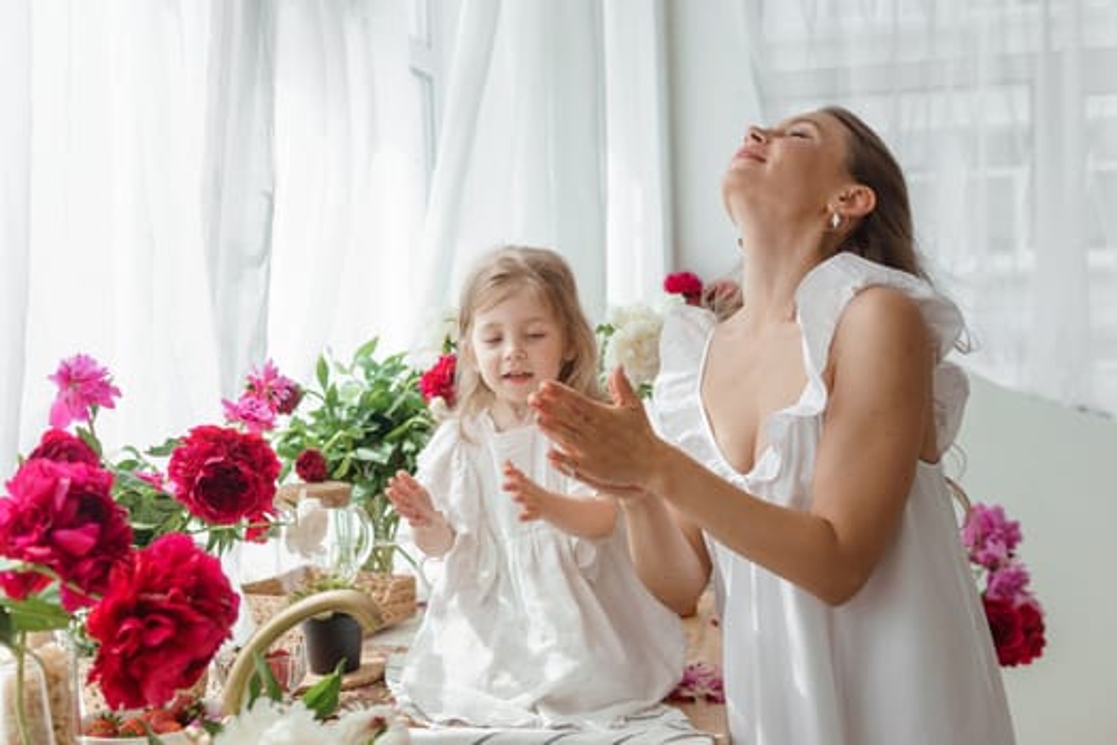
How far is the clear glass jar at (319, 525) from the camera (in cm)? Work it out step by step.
Opposite edges: (335, 481), (336, 578)
Real size ≈ 11.1 cm
Apparent size = √((336 − 335)² + (578 − 481)²) = 97 px
Focal length ≈ 1240 px
Distance = focal length × real size ÷ apparent size = 1240 × 11.1 ÷ 97 = 141.9 cm
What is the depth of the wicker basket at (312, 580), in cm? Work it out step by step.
Opposite edges: (244, 595), (418, 598)
Real size ≈ 23.1 cm
Apparent size = √((418 − 244)² + (598 − 595)²) = 174 px
Distance = focal length × real size ÷ apparent size = 1240 × 23.1 ÷ 174 = 164.6 cm
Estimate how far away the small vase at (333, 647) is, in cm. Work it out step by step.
Opposite edges: (331, 613), (331, 673)
Real size ≈ 7.5 cm
Apparent size = 673 − 613 = 60 px
Distance = focal length × real size ÷ apparent size = 1240 × 7.5 ÷ 60 = 155.0 cm
